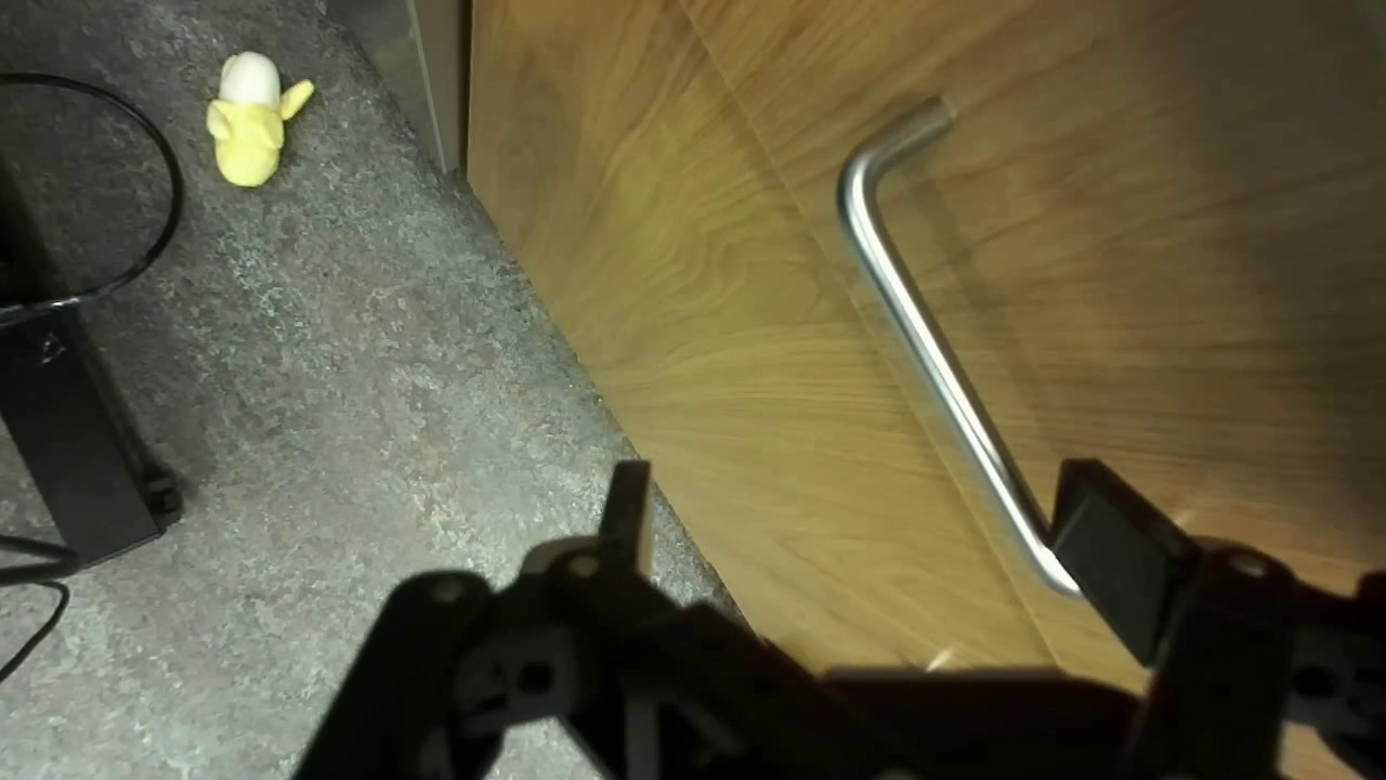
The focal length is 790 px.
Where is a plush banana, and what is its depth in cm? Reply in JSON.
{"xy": [248, 131], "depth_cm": 71.9}
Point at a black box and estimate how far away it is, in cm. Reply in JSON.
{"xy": [82, 434], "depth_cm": 65.3}
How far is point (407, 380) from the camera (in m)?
0.780
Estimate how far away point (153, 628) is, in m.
0.719
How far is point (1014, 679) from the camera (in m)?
0.096
